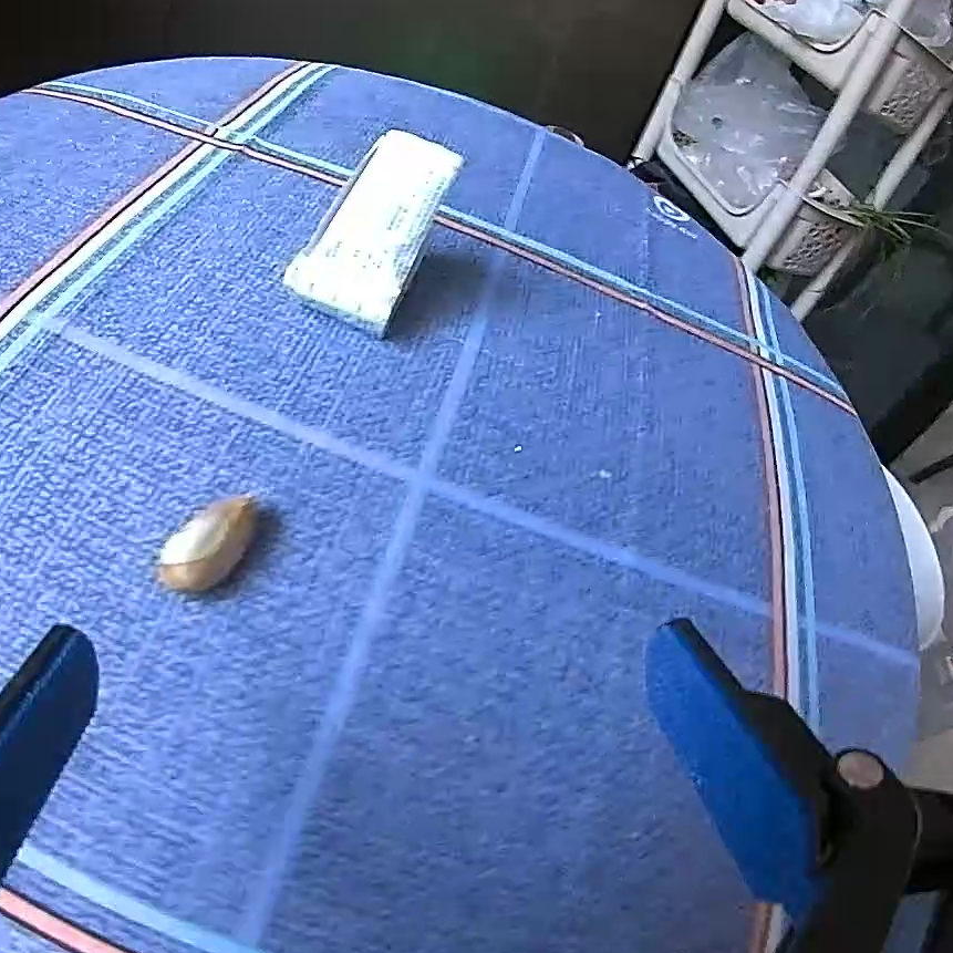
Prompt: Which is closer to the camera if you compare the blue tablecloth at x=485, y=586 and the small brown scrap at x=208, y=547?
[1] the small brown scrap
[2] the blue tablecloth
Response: [1] the small brown scrap

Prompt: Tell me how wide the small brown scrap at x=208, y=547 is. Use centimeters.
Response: 1.9cm

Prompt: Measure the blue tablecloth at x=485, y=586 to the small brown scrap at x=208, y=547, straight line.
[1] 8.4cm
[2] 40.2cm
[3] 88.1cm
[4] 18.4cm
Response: [1] 8.4cm

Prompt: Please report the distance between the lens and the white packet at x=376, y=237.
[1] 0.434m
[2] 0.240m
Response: [2] 0.240m

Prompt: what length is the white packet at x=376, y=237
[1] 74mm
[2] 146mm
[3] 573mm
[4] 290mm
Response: [1] 74mm

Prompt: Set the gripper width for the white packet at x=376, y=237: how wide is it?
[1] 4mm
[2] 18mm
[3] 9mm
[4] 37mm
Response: [4] 37mm

